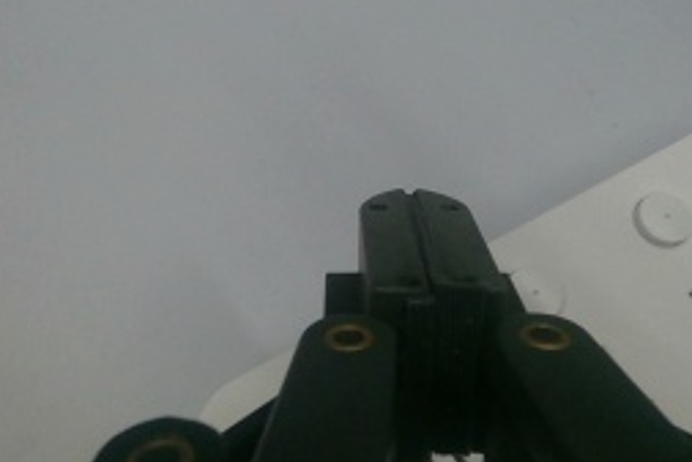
What distance is the round button at pixel (x=666, y=222) from the camera at?
(a) 150 mm
(b) 297 mm
Answer: (a) 150 mm
The round button at pixel (x=666, y=222) width?
Answer: 14 mm
